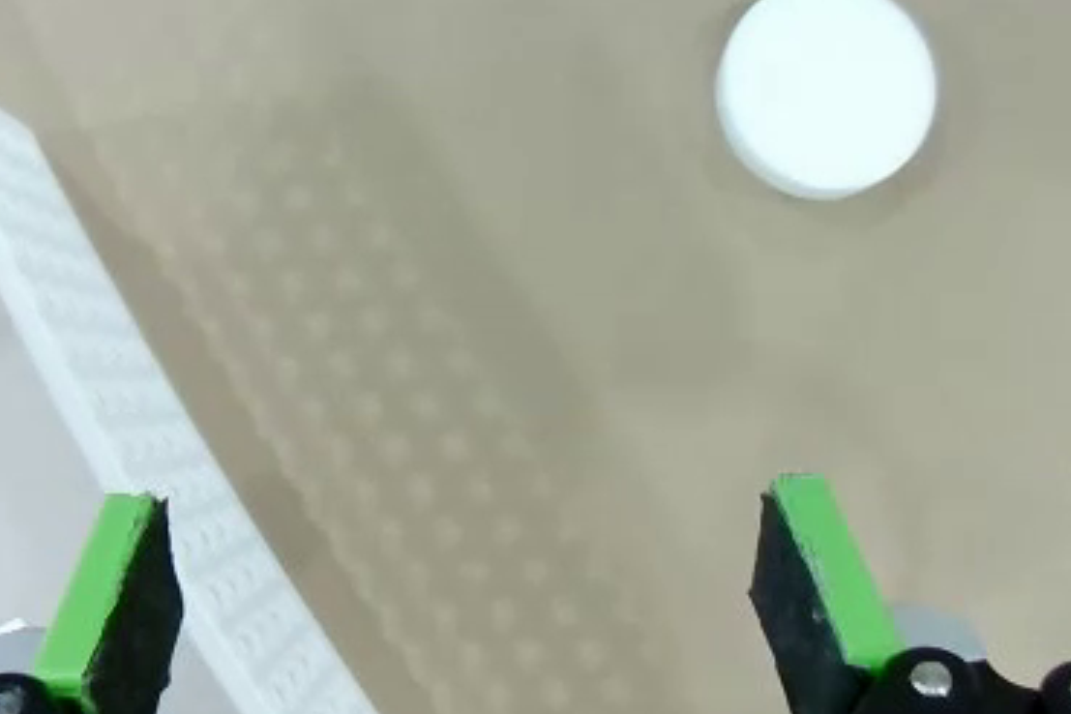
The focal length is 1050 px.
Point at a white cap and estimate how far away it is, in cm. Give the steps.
Pixel: (828, 68)
Opposite edges: (748, 12), (902, 166)
Size in the image = √((902 − 748)² + (166 − 12)²) = 218 px
Physical size ≈ 5.2 cm
Distance = focal length × physical size ÷ size in the image = 1050 × 5.2 ÷ 218 = 25.0 cm
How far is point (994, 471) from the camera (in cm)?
23.6
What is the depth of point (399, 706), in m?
0.243
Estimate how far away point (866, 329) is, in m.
0.244
